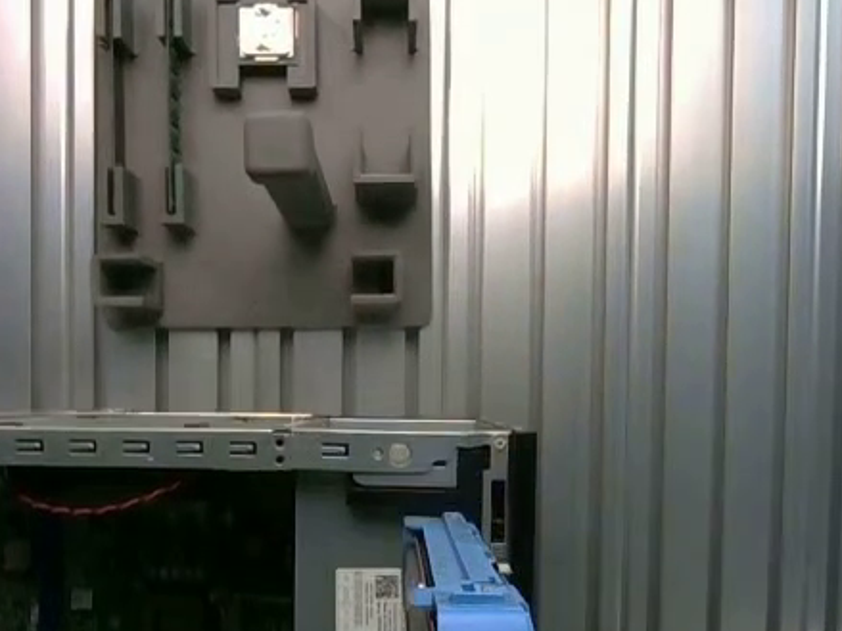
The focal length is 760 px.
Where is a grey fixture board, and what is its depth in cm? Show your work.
Position in the image: (246, 244)
Edge pixels: (97, 149), (429, 146)
Apparent size = sqrt((429 - 97)^2 + (149 - 146)^2) = 332 px
Actual size ≈ 20.3 cm
Distance from the camera = focal length * actual size / apparent size = 760 * 20.3 / 332 = 46.5 cm
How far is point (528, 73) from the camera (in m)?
0.48
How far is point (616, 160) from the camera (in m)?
0.48
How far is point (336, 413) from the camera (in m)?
0.48
